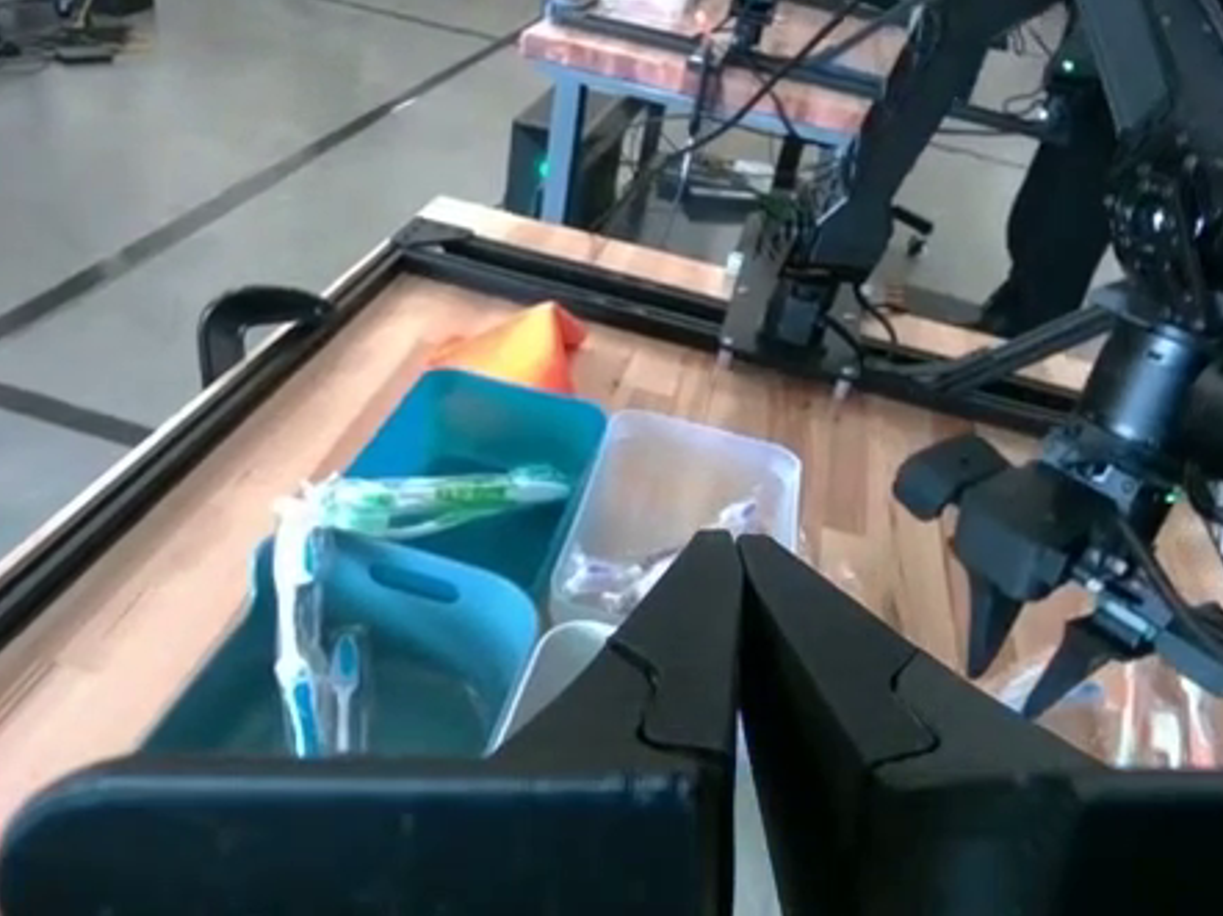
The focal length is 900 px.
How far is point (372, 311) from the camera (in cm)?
76.9
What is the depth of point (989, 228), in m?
3.64
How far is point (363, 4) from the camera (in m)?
5.00
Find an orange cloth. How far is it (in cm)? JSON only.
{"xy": [518, 352], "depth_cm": 64.8}
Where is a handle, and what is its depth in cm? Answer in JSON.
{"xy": [253, 305], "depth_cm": 67.4}
